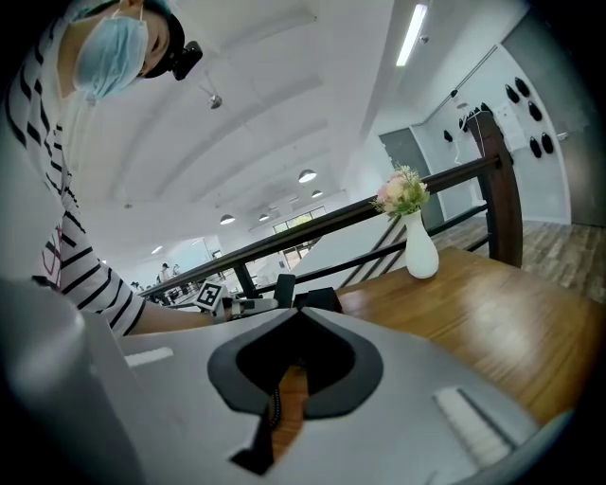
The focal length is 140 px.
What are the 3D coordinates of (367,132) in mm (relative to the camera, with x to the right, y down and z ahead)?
(1295, -2019, 2179)

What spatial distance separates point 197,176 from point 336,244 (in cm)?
436.5

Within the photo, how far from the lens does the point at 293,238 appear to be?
2.060ft

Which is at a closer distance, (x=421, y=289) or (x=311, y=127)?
(x=421, y=289)

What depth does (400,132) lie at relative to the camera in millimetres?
2516

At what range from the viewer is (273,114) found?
275.5 cm

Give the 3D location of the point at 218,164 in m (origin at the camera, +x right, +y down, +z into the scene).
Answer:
(-2.334, -2.178, 3.569)

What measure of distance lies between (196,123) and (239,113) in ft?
3.069

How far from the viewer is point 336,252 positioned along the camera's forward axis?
2.094 metres

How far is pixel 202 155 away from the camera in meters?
3.019

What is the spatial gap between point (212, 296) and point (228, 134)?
13.062 feet

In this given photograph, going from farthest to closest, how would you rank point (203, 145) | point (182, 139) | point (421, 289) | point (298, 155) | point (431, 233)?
point (298, 155) → point (203, 145) → point (182, 139) → point (431, 233) → point (421, 289)

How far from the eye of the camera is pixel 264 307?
0.294 m

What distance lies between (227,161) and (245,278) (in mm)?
4218

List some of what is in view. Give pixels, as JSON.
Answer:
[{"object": "cord", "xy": [276, 403]}]

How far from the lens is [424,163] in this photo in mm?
2410

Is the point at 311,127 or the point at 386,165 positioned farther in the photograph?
the point at 311,127

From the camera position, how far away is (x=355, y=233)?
204.7cm
